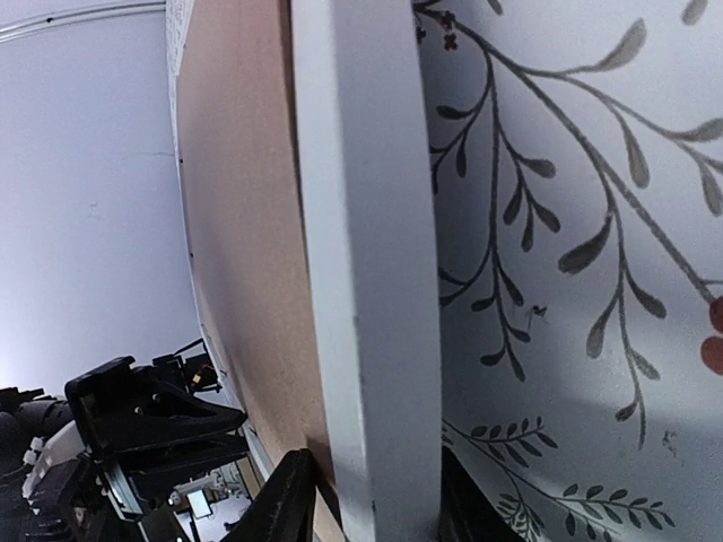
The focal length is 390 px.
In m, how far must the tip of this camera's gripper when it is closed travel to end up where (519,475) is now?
0.039

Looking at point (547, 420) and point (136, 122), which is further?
point (136, 122)

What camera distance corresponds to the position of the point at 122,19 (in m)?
0.619

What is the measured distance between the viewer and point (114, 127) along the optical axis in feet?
2.215

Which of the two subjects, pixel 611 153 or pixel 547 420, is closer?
pixel 611 153

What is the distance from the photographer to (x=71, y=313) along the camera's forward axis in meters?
0.688

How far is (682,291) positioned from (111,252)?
908mm

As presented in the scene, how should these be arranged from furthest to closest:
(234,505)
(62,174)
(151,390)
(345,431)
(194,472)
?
1. (234,505)
2. (62,174)
3. (151,390)
4. (194,472)
5. (345,431)

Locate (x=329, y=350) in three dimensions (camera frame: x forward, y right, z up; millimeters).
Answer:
(62, -6, -13)

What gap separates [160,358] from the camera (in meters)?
0.616

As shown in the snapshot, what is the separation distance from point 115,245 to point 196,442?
71.2 cm

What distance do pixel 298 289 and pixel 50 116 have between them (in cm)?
90.2

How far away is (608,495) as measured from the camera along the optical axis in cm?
5.8

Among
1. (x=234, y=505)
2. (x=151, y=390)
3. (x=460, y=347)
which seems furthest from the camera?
(x=234, y=505)

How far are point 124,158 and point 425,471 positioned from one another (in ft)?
2.871

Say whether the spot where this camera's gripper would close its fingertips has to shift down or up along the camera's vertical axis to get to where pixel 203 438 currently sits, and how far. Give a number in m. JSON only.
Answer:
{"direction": "down", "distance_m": 0.044}

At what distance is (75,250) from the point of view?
67.6 centimetres

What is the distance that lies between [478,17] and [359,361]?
0.067 metres

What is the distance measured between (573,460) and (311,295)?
6.4 centimetres

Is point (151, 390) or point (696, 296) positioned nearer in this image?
point (696, 296)

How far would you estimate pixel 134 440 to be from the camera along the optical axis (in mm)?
175

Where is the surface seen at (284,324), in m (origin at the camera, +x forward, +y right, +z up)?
(0.091, -0.019, -0.013)

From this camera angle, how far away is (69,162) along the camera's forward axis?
63.7cm

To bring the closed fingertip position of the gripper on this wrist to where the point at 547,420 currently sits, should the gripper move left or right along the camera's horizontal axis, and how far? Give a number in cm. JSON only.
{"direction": "right", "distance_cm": 3.8}

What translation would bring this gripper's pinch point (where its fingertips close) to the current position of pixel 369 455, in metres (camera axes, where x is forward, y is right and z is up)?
(-0.037, 0.000, 0.023)

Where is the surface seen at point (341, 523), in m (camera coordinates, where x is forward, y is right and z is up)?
(0.077, -0.005, -0.060)

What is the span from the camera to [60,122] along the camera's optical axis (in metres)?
0.607
